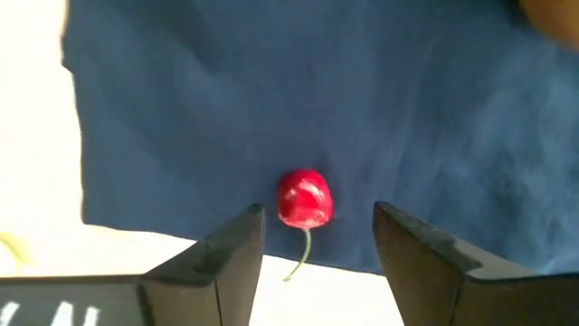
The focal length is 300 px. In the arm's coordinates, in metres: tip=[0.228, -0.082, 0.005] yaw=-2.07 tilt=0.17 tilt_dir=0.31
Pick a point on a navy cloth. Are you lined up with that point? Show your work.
Navy cloth: at (409, 95)
Going straight down, the gripper lands at: (324, 207)
Offset right in the image ~ 0.030 m
Offset up in the image ~ 0.044 m
Image right, in the arm's axes = (cos(yaw), sin(yaw)) = (cos(-2.07), sin(-2.07)) = (-0.479, -0.878)
Image up, in the arm's axes = (-sin(yaw), cos(yaw)) = (0.878, -0.479)
Move = offset right * image right + offset up * image up = 0.030 * (-0.479, -0.878) + 0.044 * (0.878, -0.479) = (0.024, -0.047) m
New position = tip + move = (0.228, -0.082) + (0.024, -0.047) = (0.252, -0.129) m
Distance to move = sqrt(0.024**2 + (-0.047)**2) = 0.053 m
Lined up (within 0.02 m)? 0.053 >= 0.02, so no
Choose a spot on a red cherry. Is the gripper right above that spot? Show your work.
Red cherry: at (304, 196)
Going straight down, the gripper lands at: (324, 207)
Offset right in the image ~ -0.008 m
Offset up in the image ~ 0.005 m
Image right, in the arm's axes = (cos(yaw), sin(yaw)) = (cos(-2.07), sin(-2.07)) = (-0.479, -0.878)
Image up, in the arm's axes = (-sin(yaw), cos(yaw)) = (0.878, -0.479)
Move = offset right * image right + offset up * image up = -0.008 * (-0.479, -0.878) + 0.005 * (0.878, -0.479) = (0.008, 0.005) m
New position = tip + move = (0.228, -0.082) + (0.008, 0.005) = (0.236, -0.077) m
Distance to move = sqrt(0.008**2 + 0.005**2) = 0.009 m
Lined up (within 0.02 m)? 0.009 < 0.02, so yes
